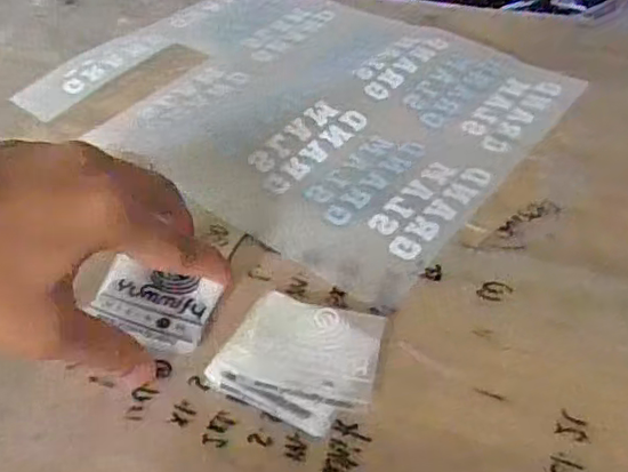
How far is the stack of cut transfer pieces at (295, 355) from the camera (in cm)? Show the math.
Edges: (211, 360), (371, 398)
Actual size ≈ 7.1 cm
Apparent size = √((371 − 211)² + (398 − 360)²) = 164 px
Focal length ≈ 690 px
Distance = focal length × actual size / apparent size = 690 × 7.1 / 164 = 29.9 cm
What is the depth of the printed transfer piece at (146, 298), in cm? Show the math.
Edges: (104, 278), (206, 326)
Actual size ≈ 5.3 cm
Apparent size = √((206 − 104)² + (326 − 278)²) = 113 px
Distance = focal length × actual size / apparent size = 690 × 5.3 / 113 = 32.4 cm
